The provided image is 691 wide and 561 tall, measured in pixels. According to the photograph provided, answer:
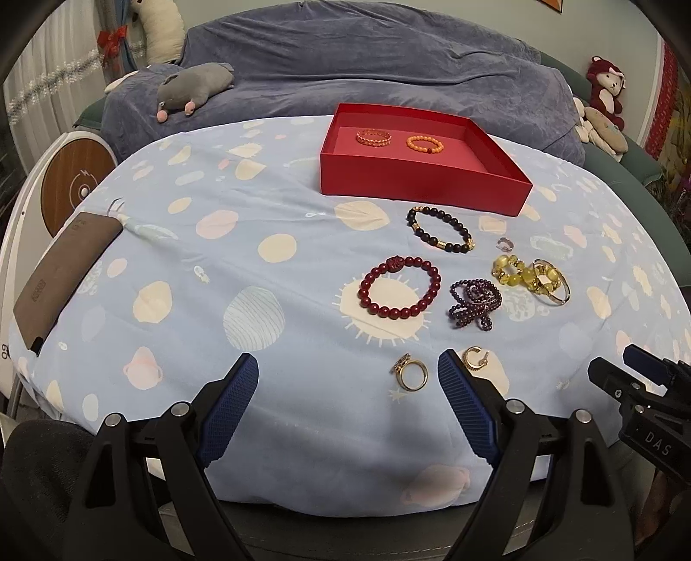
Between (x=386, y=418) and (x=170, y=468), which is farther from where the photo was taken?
(x=386, y=418)

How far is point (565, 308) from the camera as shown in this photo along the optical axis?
0.615 ft

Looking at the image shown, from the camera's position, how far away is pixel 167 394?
138mm

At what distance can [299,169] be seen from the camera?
0.312 m

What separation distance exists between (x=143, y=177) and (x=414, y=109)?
48.1cm

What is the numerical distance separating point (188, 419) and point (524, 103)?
1.475m

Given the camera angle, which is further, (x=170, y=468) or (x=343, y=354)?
(x=343, y=354)

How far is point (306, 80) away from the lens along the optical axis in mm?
971

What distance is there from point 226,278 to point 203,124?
3.007 ft

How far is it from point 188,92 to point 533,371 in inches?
48.12

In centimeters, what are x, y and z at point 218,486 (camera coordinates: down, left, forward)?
(12.0, 7.4, 10.6)

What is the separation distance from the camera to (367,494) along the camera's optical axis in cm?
11.0

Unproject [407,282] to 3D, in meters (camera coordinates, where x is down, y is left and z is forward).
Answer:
(0.001, -0.048, 0.204)

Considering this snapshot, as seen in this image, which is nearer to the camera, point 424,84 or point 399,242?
point 399,242

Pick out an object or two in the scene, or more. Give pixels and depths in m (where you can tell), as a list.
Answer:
- table (173, 267): 0.205 m
- black bracelet (440, 229)
- purple strand (474, 303)
- red box (415, 181): 0.251 m
- sofa (346, 56): 0.913 m
- orange bracelet (424, 144)

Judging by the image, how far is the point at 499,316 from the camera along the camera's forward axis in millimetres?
185

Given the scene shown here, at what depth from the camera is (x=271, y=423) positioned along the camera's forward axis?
0.135m

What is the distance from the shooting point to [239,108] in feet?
2.480
